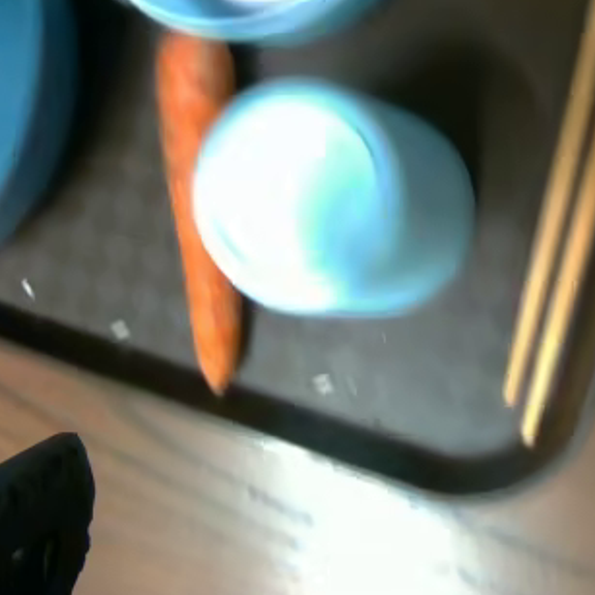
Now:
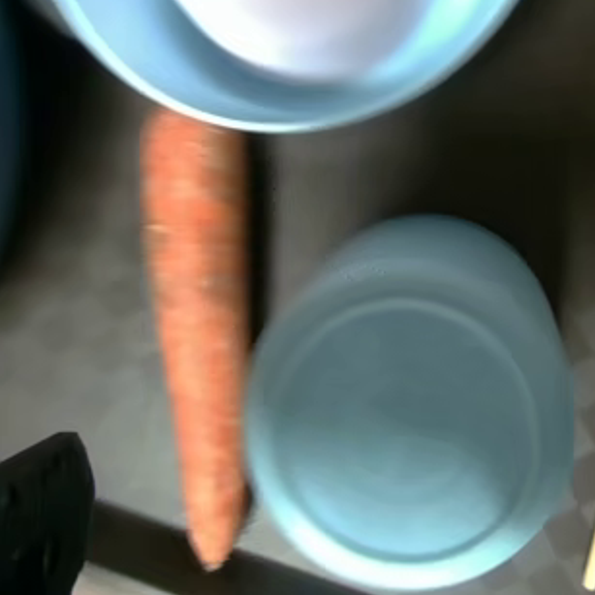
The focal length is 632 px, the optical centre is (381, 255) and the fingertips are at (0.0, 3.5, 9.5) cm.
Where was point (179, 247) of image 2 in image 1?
[183, 136]
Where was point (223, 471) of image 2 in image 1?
[221, 306]
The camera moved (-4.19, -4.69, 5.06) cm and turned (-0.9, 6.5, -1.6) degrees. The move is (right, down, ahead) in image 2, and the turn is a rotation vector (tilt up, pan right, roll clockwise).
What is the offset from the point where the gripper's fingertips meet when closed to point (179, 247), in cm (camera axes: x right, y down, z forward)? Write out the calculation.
Same point in image 1: (183, 136)
Lens distortion: small
Corrected for the turn = (183, 136) rotated by (0.9, -6.5, 1.6) degrees = (104, 113)
Parallax in y = 113 - 247 = -134 px
Pixels from centre = 113 - 255 = -142 px
Depth = (focal length × move down - pixels from centre × move ahead) / parallax = (632 × (-4.69) - (-142) × 5.06) / (-134) = (-2964.08 - (-718.52)) / (-134) = -2245.56 / (-134) = 16.8 cm
Right of the camera = (x - centre x) × depth / focal length = (179 - 381) × 16.8 / 632 = -5.4 cm
Down from the camera = (y - centre y) × depth / focal length = (247 - 255) × 16.8 / 632 = -0.2 cm
Offset = (right, down, depth) - fingertips = (-5.4, -0.2, 16.8) - (0.0, 3.5, 9.5) = (-5.4, -3.7, 7.3) cm
Between the fingers? no
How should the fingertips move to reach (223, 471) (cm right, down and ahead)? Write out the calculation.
Same point in image 1: (221, 306)
Lens distortion: small
Corrected for the turn = (221, 306) rotated by (0.9, -6.5, 1.6) degrees = (141, 292)
Parallax in y = 292 - 471 = -179 px
Pixels from centre = 292 - 255 = 37 px
Depth = (focal length × move down - pixels from centre × move ahead) / parallax = (632 × (-4.69) - 37 × 5.06) / (-179) = (-2964.08 - 187.22) / (-179) = -3151.3 / (-179) = 17.6 cm
Right of the camera = (x - centre x) × depth / focal length = (223 - 381) × 17.6 / 632 = -4.4 cm
Down from the camera = (y - centre y) × depth / focal length = (471 - 255) × 17.6 / 632 = 6.0 cm
Offset = (right, down, depth) - fingertips = (-4.4, 6.0, 17.6) - (0.0, 3.5, 9.5) = (-4.4, 2.5, 8.1) cm
Between the fingers? no
